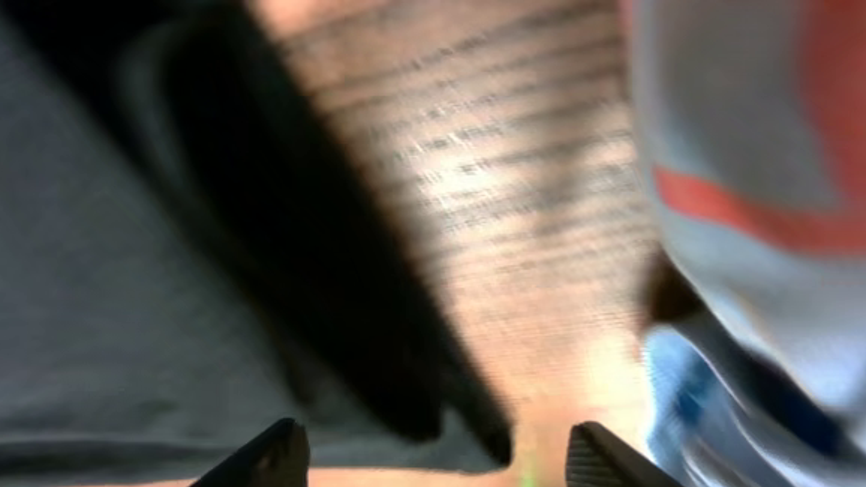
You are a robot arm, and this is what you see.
### If this photo were printed across a two-page spread, which page would the cloth near (758, 218) be on, left or right?
A: left
B: right
B

### Imagine arms parked at each side of the frame. Which arm, right or left, would need to stretch less to reach the cloth near (758, 218)?
A: left
B: right
B

### If you cut the picture in two and binned the half without the part of the black garment near (195, 304), which half, left or right, did you bin?
A: right
B: left
A

